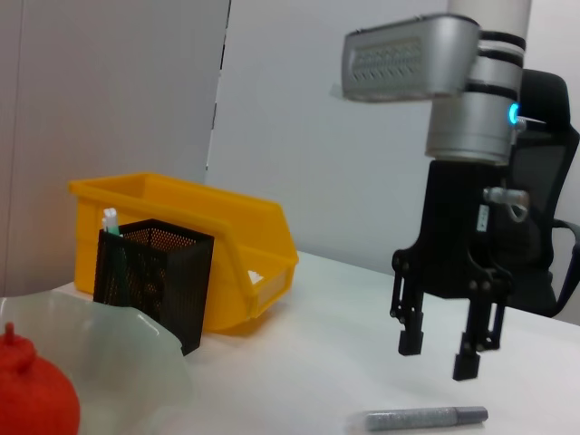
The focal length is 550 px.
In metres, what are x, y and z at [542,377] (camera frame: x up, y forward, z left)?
(-0.166, 0.585, -0.271)

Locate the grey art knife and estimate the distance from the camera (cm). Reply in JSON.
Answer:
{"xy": [427, 417], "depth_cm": 45.5}

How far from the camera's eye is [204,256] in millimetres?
483

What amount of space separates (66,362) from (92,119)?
31.2 cm

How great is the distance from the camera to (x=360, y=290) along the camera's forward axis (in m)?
0.755

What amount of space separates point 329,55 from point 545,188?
1.618 meters

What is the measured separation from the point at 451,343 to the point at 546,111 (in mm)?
1790

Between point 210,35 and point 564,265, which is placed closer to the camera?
point 210,35

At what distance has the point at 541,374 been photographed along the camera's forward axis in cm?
59.0

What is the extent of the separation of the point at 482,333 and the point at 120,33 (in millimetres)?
512

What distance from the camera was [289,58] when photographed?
86.1cm

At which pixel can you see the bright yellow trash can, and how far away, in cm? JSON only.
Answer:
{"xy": [227, 263], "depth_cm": 51.6}

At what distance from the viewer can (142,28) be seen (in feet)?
2.240

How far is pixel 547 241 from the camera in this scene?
214.2 cm

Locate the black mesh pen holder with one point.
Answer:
(154,276)

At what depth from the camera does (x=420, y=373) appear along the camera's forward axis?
546 millimetres

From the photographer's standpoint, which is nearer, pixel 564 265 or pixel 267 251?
pixel 267 251

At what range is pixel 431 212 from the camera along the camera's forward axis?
0.406 meters

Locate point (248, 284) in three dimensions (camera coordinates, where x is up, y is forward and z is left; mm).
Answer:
(-61, 517, 33)

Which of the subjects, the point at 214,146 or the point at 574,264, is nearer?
the point at 214,146
